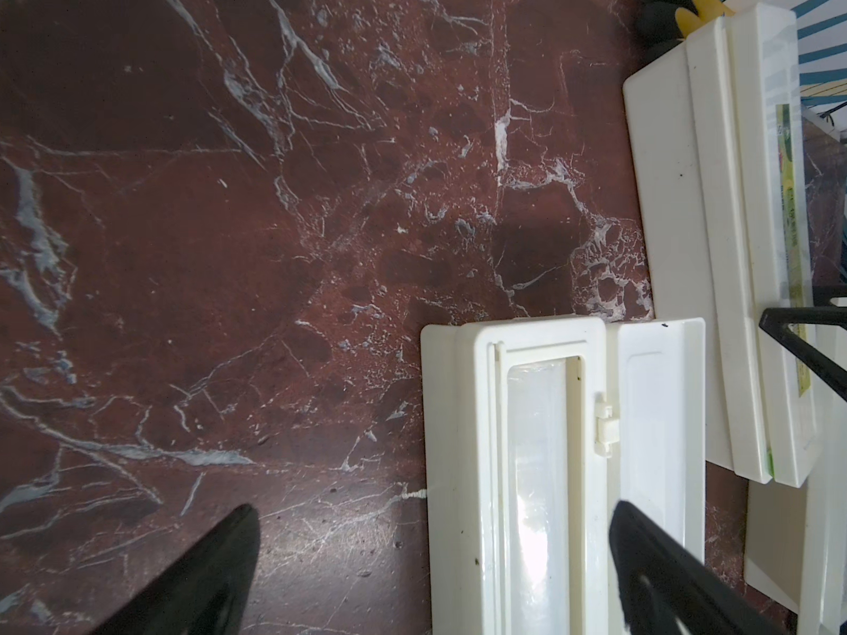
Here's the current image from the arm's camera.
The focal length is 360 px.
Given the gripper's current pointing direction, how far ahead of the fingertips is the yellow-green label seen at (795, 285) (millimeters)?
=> ~183 mm.
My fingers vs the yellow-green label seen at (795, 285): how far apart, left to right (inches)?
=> 10.6 in to the right.
